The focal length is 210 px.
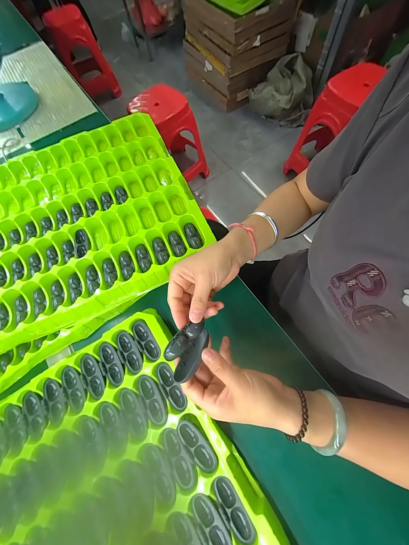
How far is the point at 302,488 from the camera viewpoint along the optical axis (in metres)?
0.259

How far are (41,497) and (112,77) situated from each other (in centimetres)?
264.2

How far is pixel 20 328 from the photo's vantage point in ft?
1.023

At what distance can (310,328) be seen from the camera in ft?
1.095

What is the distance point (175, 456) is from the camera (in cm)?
26.7

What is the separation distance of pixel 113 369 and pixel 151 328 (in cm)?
8.3

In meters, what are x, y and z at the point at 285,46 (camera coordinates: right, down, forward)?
(0.510, -1.426, 1.304)

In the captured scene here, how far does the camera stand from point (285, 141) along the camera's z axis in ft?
4.444

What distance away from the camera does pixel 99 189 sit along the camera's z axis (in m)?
0.414

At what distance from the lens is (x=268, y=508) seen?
0.808ft

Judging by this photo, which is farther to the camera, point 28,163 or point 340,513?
point 28,163

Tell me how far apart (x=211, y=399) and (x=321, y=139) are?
163.0 centimetres

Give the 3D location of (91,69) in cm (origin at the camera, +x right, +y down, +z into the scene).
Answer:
(-100.6, -180.8, 184.7)

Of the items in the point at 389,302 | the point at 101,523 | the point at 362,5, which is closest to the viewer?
the point at 389,302

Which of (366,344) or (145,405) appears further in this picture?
(145,405)

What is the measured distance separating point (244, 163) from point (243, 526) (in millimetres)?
1539

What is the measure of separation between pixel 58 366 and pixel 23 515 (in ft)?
0.555

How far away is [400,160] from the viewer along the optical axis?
0.577 feet

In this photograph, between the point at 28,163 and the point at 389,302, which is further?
the point at 28,163

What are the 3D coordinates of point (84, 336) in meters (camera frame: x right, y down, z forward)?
(-0.200, 0.108, 0.346)

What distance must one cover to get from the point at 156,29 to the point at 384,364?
2.840 meters

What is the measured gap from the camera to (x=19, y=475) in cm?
27.1

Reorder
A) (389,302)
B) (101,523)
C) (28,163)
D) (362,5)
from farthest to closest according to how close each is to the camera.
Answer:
1. (362,5)
2. (28,163)
3. (101,523)
4. (389,302)
